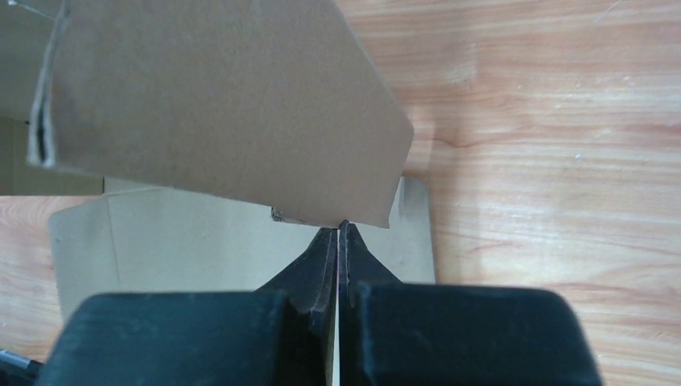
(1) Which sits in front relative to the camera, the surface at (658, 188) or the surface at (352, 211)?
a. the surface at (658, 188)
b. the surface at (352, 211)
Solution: b
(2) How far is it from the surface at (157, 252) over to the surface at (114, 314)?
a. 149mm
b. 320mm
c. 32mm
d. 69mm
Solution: b
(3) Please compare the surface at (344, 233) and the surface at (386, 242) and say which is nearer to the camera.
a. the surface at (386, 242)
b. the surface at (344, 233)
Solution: b
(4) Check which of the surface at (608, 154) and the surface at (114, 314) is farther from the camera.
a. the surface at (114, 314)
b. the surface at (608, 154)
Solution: b
